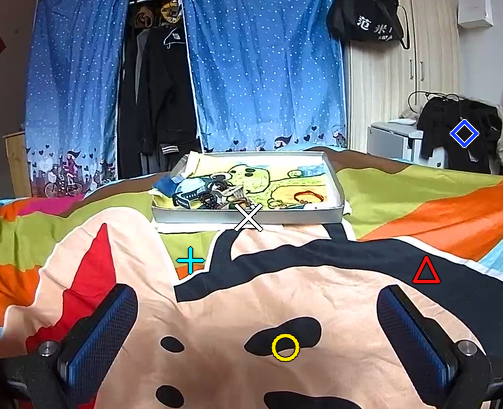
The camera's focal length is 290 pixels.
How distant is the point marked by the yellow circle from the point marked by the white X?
233 millimetres.
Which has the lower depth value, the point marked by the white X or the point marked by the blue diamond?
The point marked by the white X.
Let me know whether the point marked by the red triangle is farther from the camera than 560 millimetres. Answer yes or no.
No.
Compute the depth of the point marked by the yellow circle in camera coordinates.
316 millimetres.
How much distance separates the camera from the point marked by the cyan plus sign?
457 millimetres.
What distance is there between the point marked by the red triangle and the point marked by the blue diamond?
730 millimetres.
